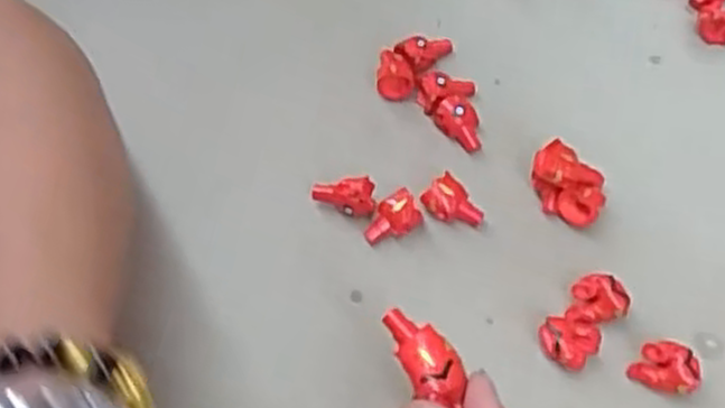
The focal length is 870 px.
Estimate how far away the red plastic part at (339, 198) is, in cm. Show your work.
Edge pixels: (311, 196), (374, 196)
True size: about 2.6 cm
Size in pixels = 374 - 311 = 63 px
Distance from the camera = focal length * true size / size in pixels = 870 * 2.6 / 63 = 35.9 cm
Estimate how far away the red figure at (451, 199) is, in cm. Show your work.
Edge pixels: (438, 176), (476, 227)
True size: about 2.6 cm
Size in pixels = sqrt((476 - 438)^2 + (227 - 176)^2) = 64 px
Distance from the camera = focal length * true size / size in pixels = 870 * 2.6 / 64 = 35.3 cm
